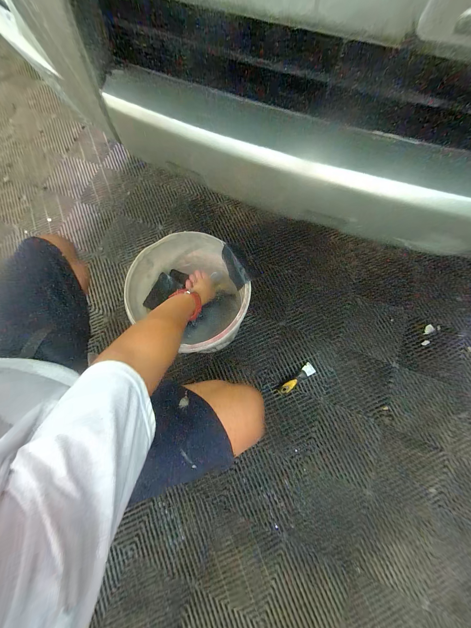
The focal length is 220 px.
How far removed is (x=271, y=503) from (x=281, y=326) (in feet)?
1.79

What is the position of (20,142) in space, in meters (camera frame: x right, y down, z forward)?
(-1.016, -0.807, 1.042)

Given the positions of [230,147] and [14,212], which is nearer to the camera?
[230,147]

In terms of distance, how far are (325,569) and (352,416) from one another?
1.411ft

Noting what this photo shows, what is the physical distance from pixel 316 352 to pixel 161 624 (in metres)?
0.87

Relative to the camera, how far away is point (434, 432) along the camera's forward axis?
2.297ft

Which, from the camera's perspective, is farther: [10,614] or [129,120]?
[129,120]

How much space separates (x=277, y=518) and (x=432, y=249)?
791mm

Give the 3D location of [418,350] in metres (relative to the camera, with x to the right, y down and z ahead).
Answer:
(0.634, 0.125, 0.764)

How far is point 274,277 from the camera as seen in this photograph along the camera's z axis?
2.794ft

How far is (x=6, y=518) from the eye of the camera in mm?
133

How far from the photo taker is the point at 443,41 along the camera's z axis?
157 mm

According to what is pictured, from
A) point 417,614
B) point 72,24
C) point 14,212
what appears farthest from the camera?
point 14,212

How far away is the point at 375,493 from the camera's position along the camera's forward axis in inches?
25.94

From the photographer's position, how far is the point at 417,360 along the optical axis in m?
0.76

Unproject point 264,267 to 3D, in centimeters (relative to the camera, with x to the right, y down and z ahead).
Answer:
(11.2, -18.3, 86.6)

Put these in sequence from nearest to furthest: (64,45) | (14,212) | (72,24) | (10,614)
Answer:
1. (10,614)
2. (72,24)
3. (64,45)
4. (14,212)

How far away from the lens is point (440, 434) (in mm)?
698

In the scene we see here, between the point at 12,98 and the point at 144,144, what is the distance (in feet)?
4.51

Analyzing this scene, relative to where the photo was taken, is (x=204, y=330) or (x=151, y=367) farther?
(x=204, y=330)

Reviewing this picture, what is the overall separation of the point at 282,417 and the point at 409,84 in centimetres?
76.1

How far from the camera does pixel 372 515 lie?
2.127 feet

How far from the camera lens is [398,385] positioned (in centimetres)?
74.3
